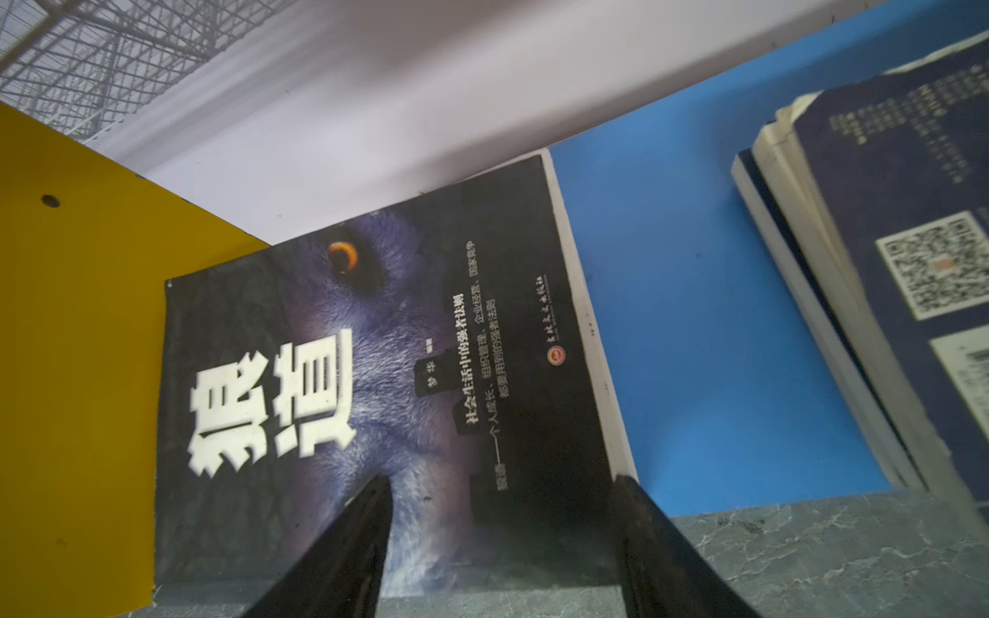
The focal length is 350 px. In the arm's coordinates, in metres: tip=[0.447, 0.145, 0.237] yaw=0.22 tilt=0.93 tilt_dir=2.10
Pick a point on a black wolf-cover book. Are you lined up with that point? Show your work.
Black wolf-cover book: at (375, 375)
Going straight down, the gripper lands at: (525, 487)
Gap right in the picture ≈ -0.063 m
Gap up in the picture ≈ 0.039 m
Picture right, in the arm's axes = (cos(yaw), sin(yaw)) = (cos(0.22), sin(0.22)) = (0.976, 0.218)
Picture up, in the arm's axes = (-sin(yaw), cos(yaw)) = (-0.218, 0.976)
Move = gap right × picture right + gap up × picture up = -0.063 × (0.976, 0.218) + 0.039 × (-0.218, 0.976) = (-0.070, 0.024) m
Goal = tip + move = (0.447, 0.145) + (-0.070, 0.024) = (0.377, 0.169) m
Length of the move = √((-0.070)² + 0.024²) = 0.074 m
Lined up (within 0.02 m)? 0.074 ≥ 0.02, so no
